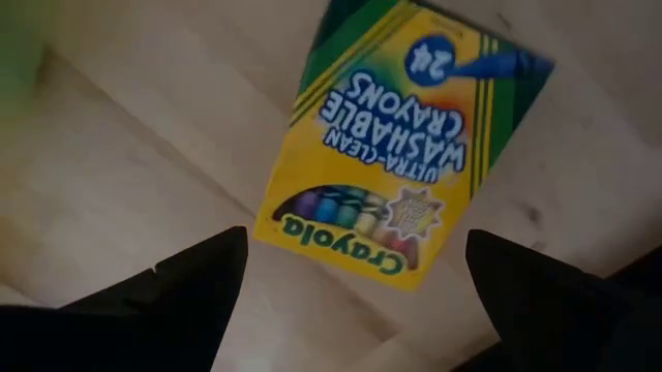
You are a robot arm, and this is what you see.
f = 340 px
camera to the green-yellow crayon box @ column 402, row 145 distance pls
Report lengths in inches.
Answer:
approx. 4.5in
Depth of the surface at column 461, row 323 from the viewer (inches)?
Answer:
approx. 6.7in
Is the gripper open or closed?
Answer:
Open
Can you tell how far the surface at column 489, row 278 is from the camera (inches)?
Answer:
approx. 3.7in
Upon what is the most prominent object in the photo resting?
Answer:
A light wooden surface
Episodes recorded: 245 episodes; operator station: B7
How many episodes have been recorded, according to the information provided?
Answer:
245 episodes
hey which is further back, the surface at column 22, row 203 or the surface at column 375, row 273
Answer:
the surface at column 22, row 203
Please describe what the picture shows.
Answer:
A yellow and green box of Crayola washable crayons appears upside down on a light wooden surface, with two black gripper fingers at the lower edge of the view.
